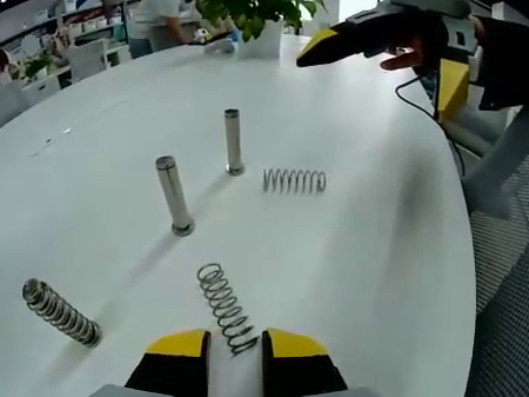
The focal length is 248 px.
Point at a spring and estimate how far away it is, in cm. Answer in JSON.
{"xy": [226, 308], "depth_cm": 13.3}
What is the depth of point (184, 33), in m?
1.140
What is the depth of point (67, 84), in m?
1.961
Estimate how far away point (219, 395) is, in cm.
9.9
